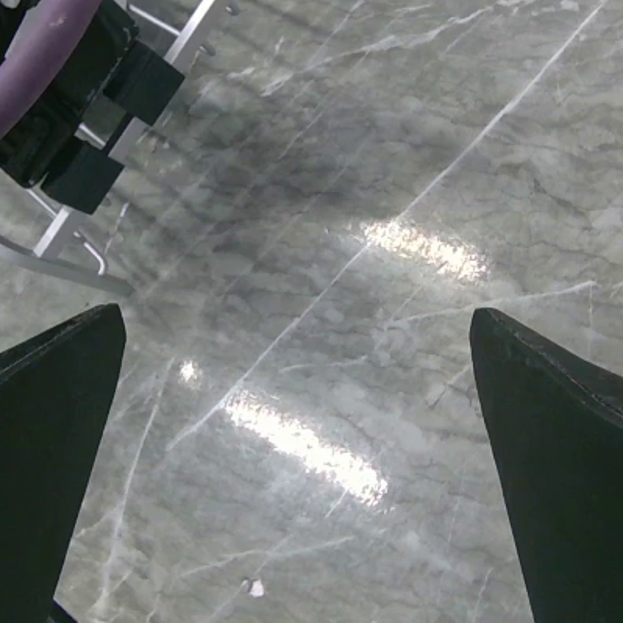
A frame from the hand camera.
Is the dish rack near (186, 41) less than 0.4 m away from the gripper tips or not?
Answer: Yes.
